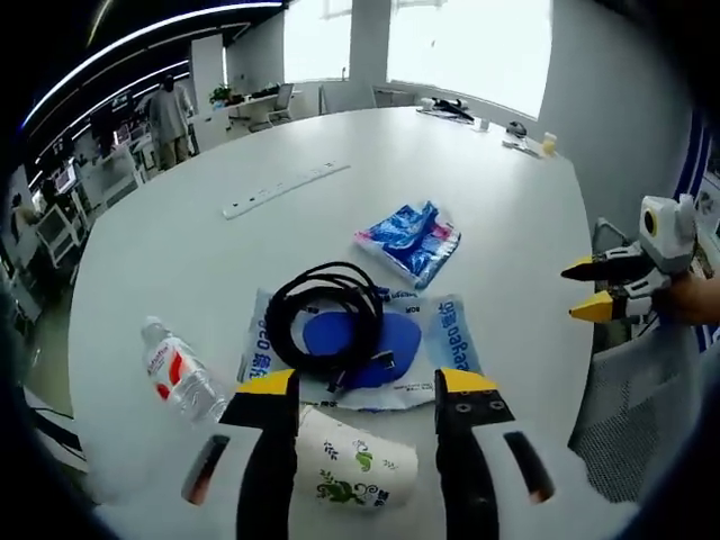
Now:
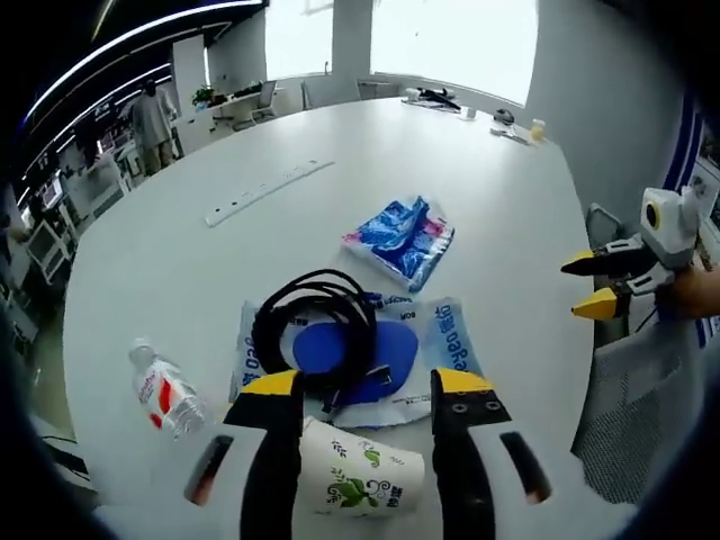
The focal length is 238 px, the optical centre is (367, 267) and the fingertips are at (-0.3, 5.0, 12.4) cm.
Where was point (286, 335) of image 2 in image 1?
[297, 321]
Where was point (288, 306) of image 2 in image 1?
[300, 295]
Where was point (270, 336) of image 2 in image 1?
[282, 322]
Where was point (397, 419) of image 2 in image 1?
[398, 404]
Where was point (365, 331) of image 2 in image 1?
[372, 321]
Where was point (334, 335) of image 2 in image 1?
[344, 323]
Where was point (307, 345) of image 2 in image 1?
[317, 331]
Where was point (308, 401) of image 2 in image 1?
[312, 384]
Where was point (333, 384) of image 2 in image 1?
[339, 365]
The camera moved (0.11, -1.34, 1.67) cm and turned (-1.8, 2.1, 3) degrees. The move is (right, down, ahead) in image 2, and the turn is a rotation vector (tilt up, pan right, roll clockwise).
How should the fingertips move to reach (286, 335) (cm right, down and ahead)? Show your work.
In image 1: (297, 321)
Lens distortion: too large to triangulate
Depth ≈ 20.2 cm
Right of the camera ≈ -7.4 cm
Down from the camera ≈ 6.3 cm
Offset = (right, down, depth) - fingertips = (-7.4, 6.3, 20.2) - (-0.3, 5.0, 12.4) = (-7.1, 1.3, 7.8) cm
Would closing now pinch that exact spot? no
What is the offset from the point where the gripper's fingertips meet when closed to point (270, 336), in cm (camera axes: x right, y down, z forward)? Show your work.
In image 1: (282, 322)
Lens distortion: too large to triangulate
Depth ≈ 19.6 cm
Right of the camera ≈ -8.8 cm
Down from the camera ≈ 6.3 cm
Offset = (right, down, depth) - fingertips = (-8.8, 6.3, 19.6) - (-0.3, 5.0, 12.4) = (-8.5, 1.3, 7.2) cm
Would closing now pinch that exact spot? no
